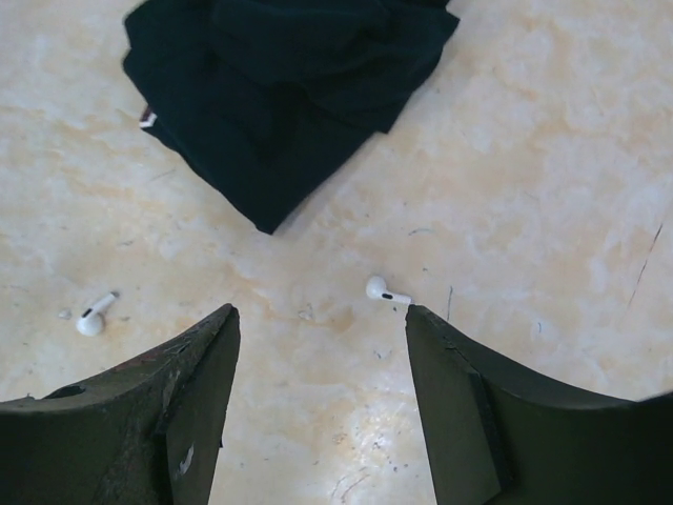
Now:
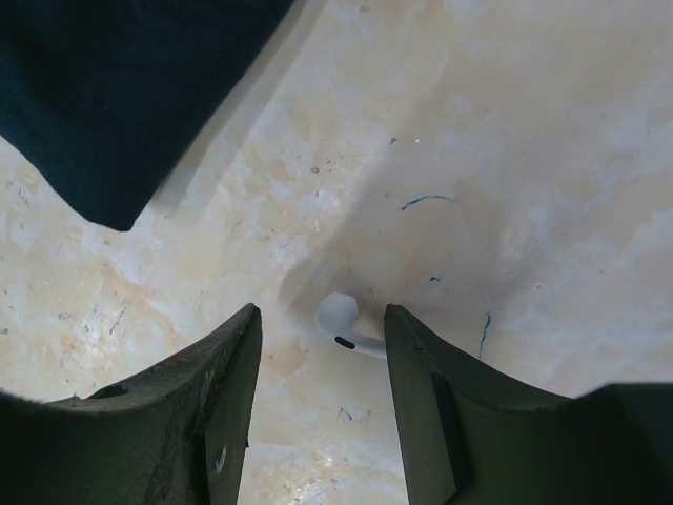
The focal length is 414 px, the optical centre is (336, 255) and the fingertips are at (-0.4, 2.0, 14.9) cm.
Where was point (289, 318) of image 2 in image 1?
[346, 294]
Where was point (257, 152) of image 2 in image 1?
[337, 205]
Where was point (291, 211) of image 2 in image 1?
[353, 235]
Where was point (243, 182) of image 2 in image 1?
[327, 220]
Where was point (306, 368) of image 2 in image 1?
[354, 326]
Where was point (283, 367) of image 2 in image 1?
[339, 327]
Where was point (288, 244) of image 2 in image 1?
[349, 252]
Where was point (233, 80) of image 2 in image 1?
[337, 166]
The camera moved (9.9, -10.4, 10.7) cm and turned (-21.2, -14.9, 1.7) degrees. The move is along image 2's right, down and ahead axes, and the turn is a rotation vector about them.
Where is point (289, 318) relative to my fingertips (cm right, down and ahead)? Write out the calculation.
In image 1: (346, 294)
Lens distortion: small
Corrected for the turn = (346, 294) rotated by (21.2, 14.9, -1.7) degrees = (459, 133)
Shift in y = 133 − 318 = -185 px
Pixels from centre = 133 − 255 = -122 px
Depth = (focal length × move down − pixels from centre × move ahead) ÷ shift = (414 × (-10.4) − (-122) × 10.7) ÷ (-185) = (-4305.6 − (-1305.4)) ÷ (-185) = -3000.2 ÷ (-185) = 16.2 cm
Right of the camera = (x − centre x) × depth ÷ focal length = (289 − 336) × 16.2 ÷ 414 = -1.8 cm
Down from the camera = (y − centre y) × depth ÷ focal length = (318 − 255) × 16.2 ÷ 414 = 2.5 cm
From the fingertips = (right, down, depth) − fingertips = (-1.8, 2.5, 16.2) − (-0.4, 2.0, 14.9) = (-1.4, 0.5, 1.3) cm
If I closed now, would that point be between the fingertips? maybe
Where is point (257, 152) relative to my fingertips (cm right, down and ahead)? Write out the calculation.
In image 1: (337, 205)
Lens distortion: small
Corrected for the turn = (337, 205) rotated by (21.2, 14.9, -1.7) degrees = (452, 26)
Shift in x = 452 − 257 = 195 px
Pixels from centre = 452 − 336 = 116 px
Depth = (focal length × move right − pixels from centre × move ahead) ÷ shift = (414 × 9.9 − 116 × 10.7) ÷ 195 = (4098.6 − 1241.2) ÷ 195 = 2857.4 ÷ 195 = 14.7 cm
Right of the camera = (x − centre x) × depth ÷ focal length = (257 − 336) × 14.7 ÷ 414 = -2.8 cm
Down from the camera = (y − centre y) × depth ÷ focal length = (152 − 255) × 14.7 ÷ 414 = -3.7 cm
From the fingertips = (right, down, depth) − fingertips = (-2.8, -3.7, 14.7) − (-0.4, 2.0, 14.9) = (-2.4, -5.7, -0.2) cm
If I closed now, would that point be between the fingertips? no
